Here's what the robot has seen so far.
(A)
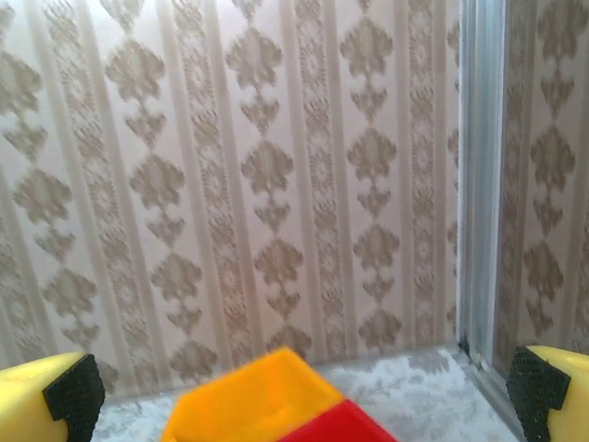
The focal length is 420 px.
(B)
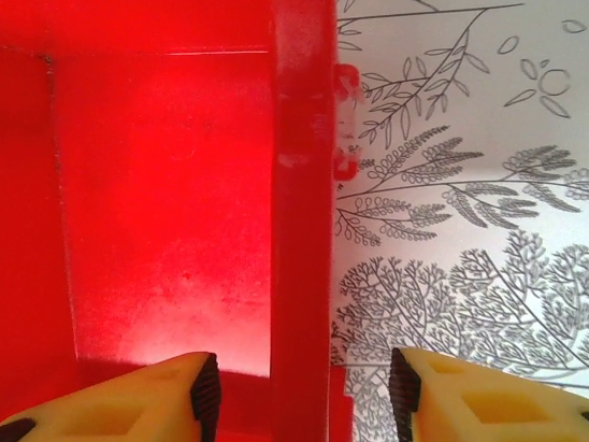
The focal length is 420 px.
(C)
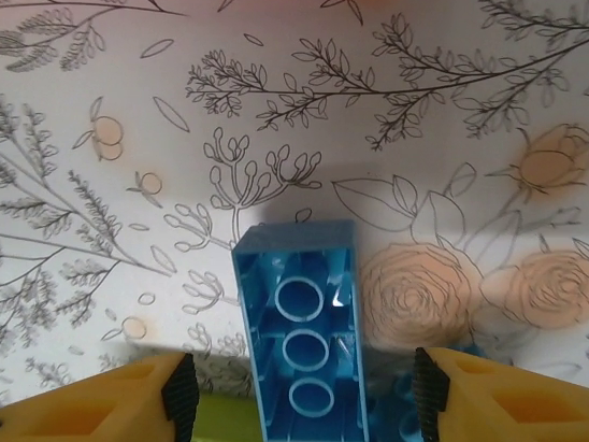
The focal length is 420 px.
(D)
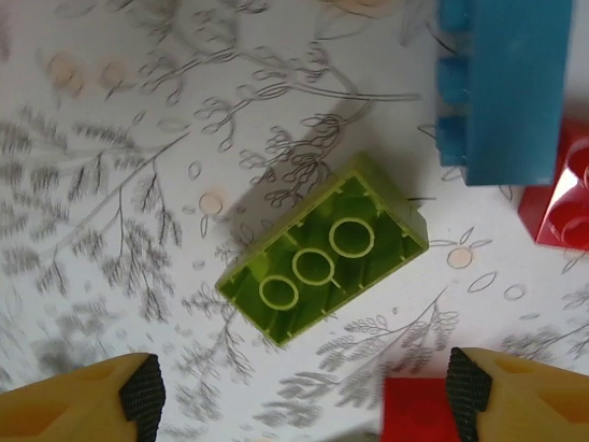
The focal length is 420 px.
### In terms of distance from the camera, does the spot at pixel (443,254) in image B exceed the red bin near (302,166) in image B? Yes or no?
Yes.

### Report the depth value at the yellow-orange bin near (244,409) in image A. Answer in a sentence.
I'd estimate 506 mm.

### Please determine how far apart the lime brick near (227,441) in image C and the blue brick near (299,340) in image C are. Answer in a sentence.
I get 44 mm.

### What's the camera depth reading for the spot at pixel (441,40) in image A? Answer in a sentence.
The camera is 525 mm from the spot at pixel (441,40) in image A.

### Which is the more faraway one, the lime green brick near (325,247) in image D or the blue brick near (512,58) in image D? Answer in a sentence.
The lime green brick is further.

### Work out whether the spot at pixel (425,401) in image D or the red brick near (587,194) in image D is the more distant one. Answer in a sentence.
The farther one is the spot at pixel (425,401) in image D.

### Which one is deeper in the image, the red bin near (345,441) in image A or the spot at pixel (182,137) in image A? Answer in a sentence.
The spot at pixel (182,137) in image A is further.

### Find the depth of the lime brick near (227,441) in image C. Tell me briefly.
134 mm, roughly.

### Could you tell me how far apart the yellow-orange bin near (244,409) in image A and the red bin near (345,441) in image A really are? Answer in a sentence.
The distance is about 141 mm.

